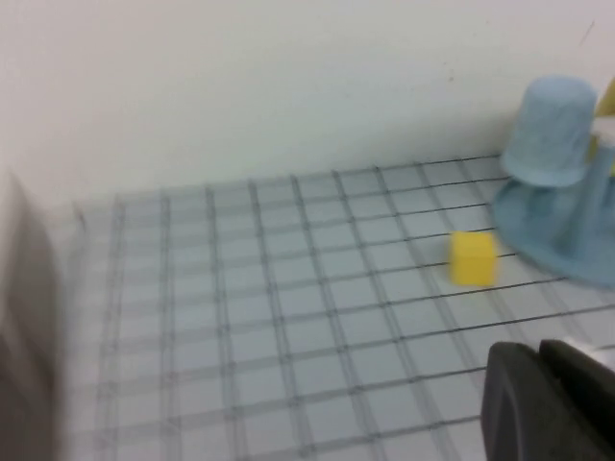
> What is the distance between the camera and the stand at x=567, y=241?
61.6 cm
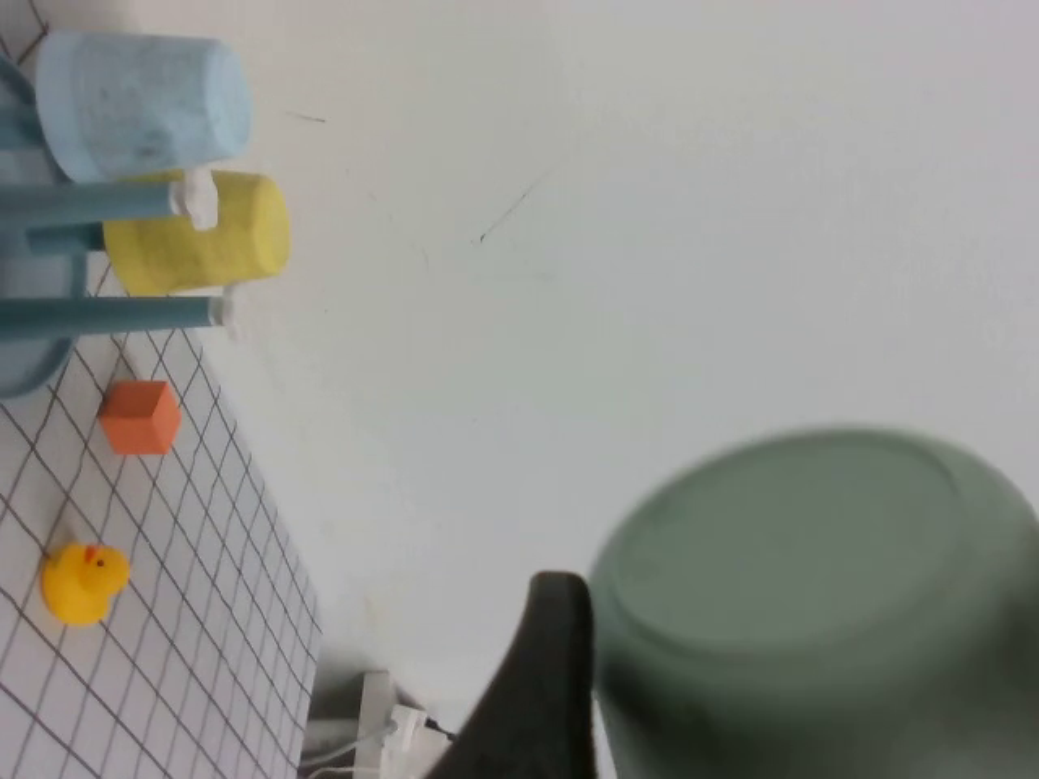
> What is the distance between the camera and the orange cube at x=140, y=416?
63.6 cm
